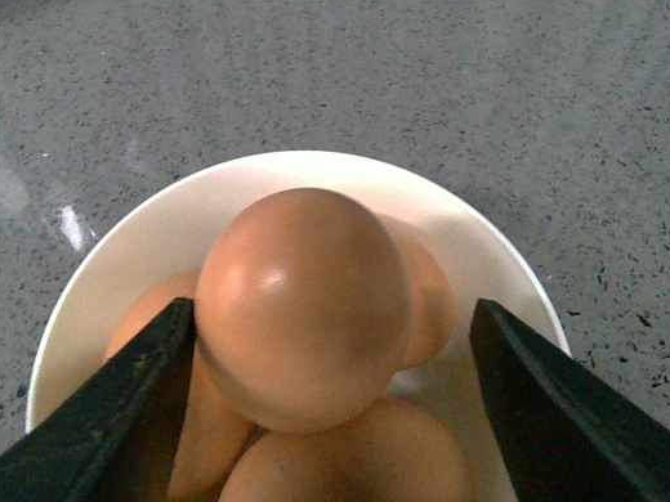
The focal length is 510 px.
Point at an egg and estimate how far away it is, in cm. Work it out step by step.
Position in the image: (304, 296)
Edges: (304, 188), (304, 431)
Span in pixels = 431 - 188 = 243 px
Real span: about 4.5 cm
Distance from the camera = focal length * real span / span in pixels = 510 * 4.5 / 243 = 9.4 cm
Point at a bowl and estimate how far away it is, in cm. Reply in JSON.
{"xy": [164, 238], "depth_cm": 13.9}
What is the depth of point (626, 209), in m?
0.182
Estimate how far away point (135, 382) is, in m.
0.073
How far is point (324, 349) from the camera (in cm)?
8.6
